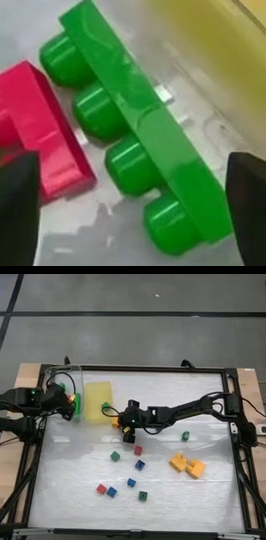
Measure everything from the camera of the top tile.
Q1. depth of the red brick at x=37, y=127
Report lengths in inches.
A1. 8.5

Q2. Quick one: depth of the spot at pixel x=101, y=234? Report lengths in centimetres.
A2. 24.7

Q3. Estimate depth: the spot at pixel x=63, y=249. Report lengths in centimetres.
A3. 24.6

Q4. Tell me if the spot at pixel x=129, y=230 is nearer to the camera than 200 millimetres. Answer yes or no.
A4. no

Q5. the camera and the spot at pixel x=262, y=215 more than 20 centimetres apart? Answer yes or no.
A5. no

